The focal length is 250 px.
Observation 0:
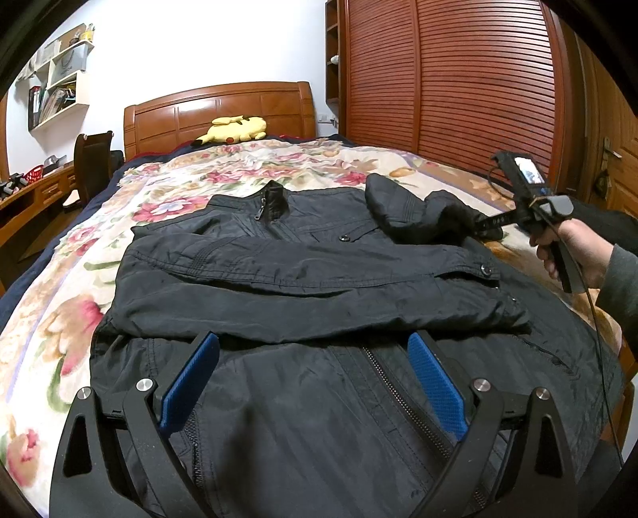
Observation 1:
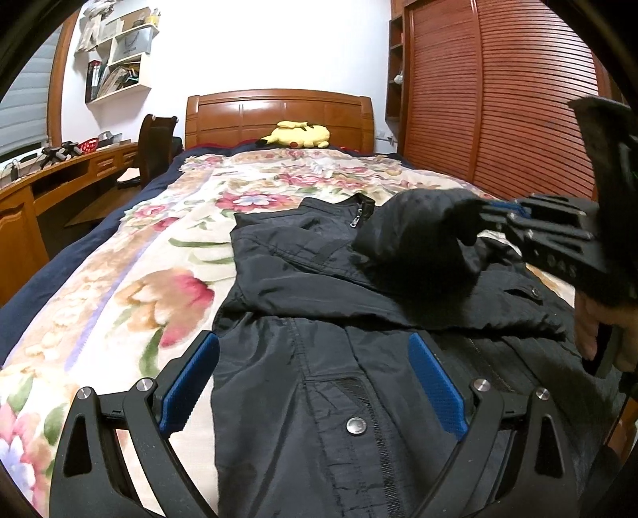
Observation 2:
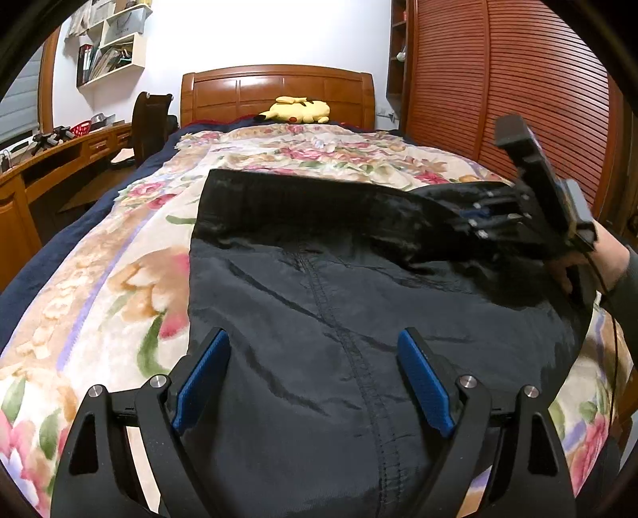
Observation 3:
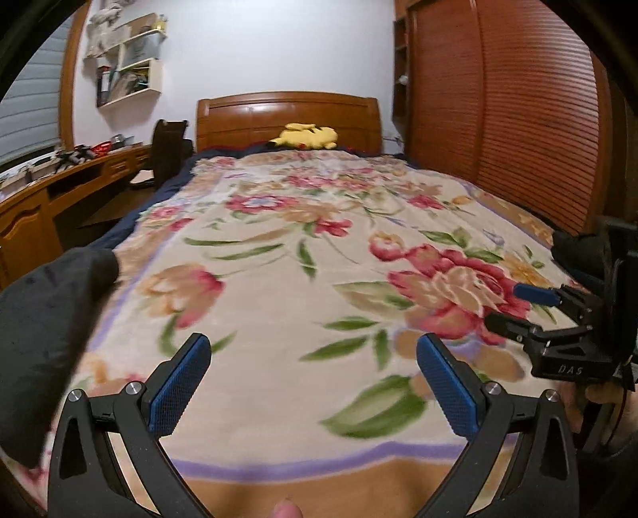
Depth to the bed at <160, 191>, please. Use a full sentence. The bed at <160, 191> is at a depth of 35.1 inches.
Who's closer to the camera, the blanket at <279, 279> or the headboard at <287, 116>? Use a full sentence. Depth-wise, of the blanket at <279, 279> and the headboard at <287, 116>, the nearer is the blanket.
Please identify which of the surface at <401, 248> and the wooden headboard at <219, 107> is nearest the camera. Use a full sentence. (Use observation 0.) Between the surface at <401, 248> and the wooden headboard at <219, 107>, the one more in the foreground is the surface at <401, 248>.
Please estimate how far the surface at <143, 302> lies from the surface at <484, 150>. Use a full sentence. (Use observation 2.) The surface at <484, 150> lies at a distance from the surface at <143, 302> of about 56.2 inches.
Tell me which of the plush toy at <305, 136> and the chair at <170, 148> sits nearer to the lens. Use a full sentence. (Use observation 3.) Comparing how far the plush toy at <305, 136> and the chair at <170, 148> are from the camera, the nearer is the chair.
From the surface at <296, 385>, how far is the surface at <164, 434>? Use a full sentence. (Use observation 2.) Measured in 3D, the distance from the surface at <296, 385> to the surface at <164, 434> is 2.8 inches.
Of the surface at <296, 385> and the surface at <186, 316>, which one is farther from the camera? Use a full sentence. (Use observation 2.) In terms of distance to the camera, between the surface at <186, 316> and the surface at <296, 385> the larger belongs to the surface at <186, 316>.
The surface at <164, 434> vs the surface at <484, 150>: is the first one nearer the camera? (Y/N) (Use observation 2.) Y
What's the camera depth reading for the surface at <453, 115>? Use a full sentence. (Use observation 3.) The z-distance from the camera to the surface at <453, 115> is 43.1 inches.
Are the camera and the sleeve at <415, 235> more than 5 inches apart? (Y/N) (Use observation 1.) Y
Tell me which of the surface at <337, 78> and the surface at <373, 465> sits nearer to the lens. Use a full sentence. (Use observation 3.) Measured from the camera, the closer of the surface at <337, 78> and the surface at <373, 465> is the surface at <373, 465>.
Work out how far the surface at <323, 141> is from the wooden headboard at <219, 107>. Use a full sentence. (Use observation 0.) Measured point to point, the surface at <323, 141> and the wooden headboard at <219, 107> are 31.7 inches apart.
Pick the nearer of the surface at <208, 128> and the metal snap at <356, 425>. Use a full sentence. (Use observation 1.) In the depth comparison of the surface at <208, 128> and the metal snap at <356, 425>, the closer one is the metal snap at <356, 425>.
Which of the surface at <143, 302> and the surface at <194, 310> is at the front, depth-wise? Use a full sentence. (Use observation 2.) Of the surface at <143, 302> and the surface at <194, 310>, the one in front from the camera's view is the surface at <194, 310>.
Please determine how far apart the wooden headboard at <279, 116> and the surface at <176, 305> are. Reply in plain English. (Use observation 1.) Straight-line distance, the wooden headboard at <279, 116> to the surface at <176, 305>: 68.9 inches.
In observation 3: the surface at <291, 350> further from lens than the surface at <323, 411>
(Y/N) Y
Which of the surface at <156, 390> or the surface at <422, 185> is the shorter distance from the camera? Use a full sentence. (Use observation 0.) Looking at the surface at <156, 390> and the surface at <422, 185>, what sits nearer the lens is the surface at <156, 390>.
